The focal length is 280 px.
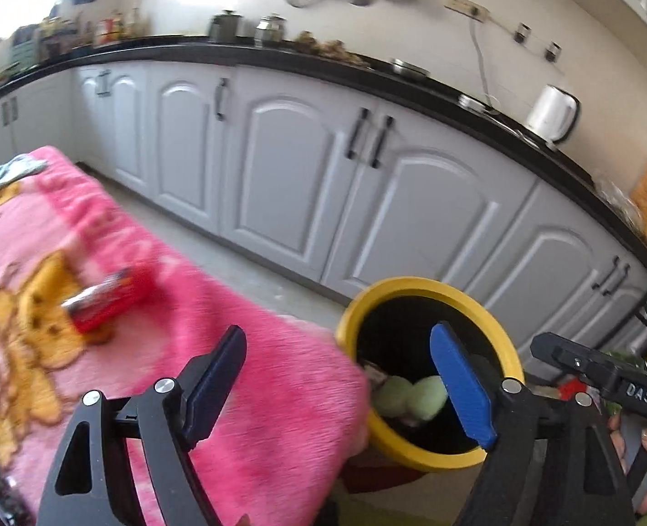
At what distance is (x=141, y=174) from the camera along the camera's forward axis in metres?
0.97

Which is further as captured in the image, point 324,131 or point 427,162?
point 324,131

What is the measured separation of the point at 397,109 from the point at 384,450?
59.8cm

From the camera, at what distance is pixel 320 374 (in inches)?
8.17

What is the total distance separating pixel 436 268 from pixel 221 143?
71.2 cm

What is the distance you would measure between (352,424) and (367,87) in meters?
0.59

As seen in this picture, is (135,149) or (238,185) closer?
(238,185)

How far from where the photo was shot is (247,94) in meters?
0.62

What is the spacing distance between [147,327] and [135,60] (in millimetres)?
1058

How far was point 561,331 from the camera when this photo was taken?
648 millimetres

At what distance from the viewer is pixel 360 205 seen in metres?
0.70

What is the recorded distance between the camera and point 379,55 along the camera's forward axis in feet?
2.87

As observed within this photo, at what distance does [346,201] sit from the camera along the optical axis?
70.8cm

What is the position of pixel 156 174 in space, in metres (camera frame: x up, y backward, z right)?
(0.343, -0.929, -0.661)

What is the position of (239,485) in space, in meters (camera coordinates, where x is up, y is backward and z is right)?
(-0.140, -0.130, -0.054)

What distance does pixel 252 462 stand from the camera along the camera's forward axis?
0.14 m

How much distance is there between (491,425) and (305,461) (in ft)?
0.47

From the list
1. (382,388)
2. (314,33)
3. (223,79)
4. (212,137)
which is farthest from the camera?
(314,33)

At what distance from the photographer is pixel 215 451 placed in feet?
0.47

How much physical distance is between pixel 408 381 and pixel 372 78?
593mm

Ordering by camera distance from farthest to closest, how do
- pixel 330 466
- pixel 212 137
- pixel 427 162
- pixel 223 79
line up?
pixel 212 137, pixel 223 79, pixel 427 162, pixel 330 466

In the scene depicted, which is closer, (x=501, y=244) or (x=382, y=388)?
(x=382, y=388)

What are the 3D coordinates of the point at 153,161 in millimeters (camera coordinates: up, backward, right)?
(387, -893, -662)
